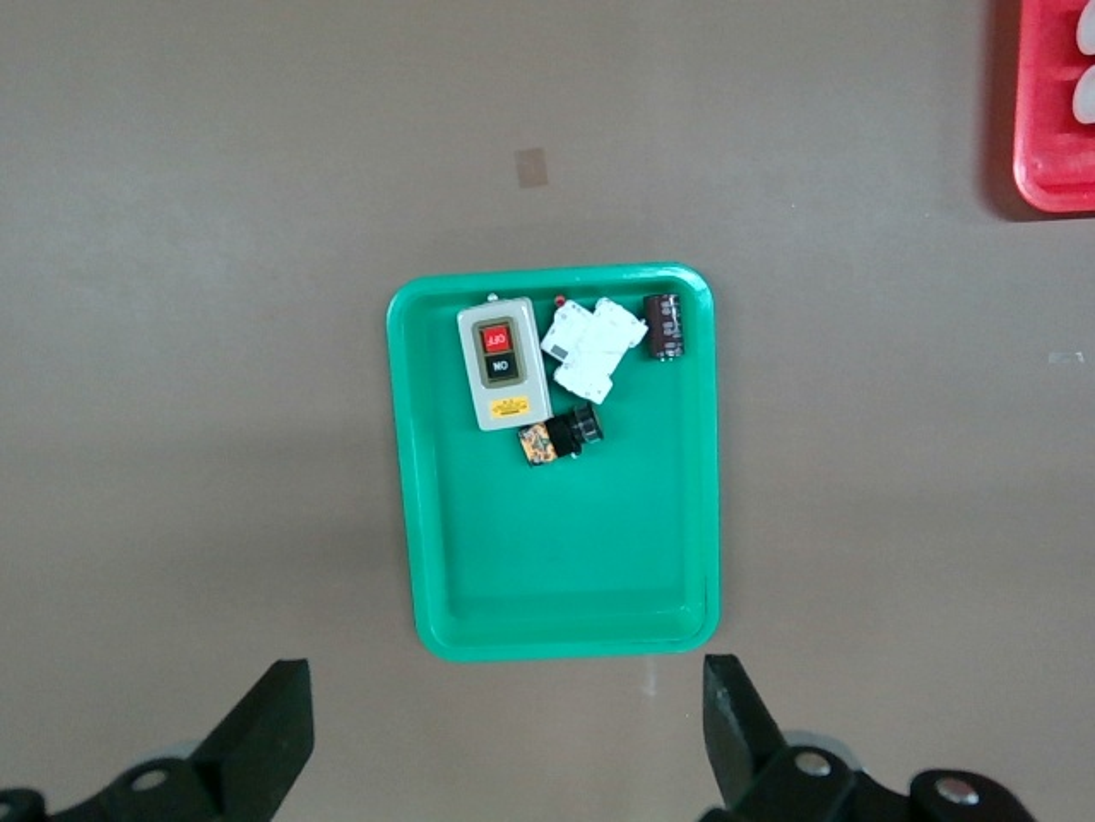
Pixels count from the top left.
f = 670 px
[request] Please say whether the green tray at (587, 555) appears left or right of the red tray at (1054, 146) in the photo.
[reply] left
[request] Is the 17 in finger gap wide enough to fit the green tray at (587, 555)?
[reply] yes
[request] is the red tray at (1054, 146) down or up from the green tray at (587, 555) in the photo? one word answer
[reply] up
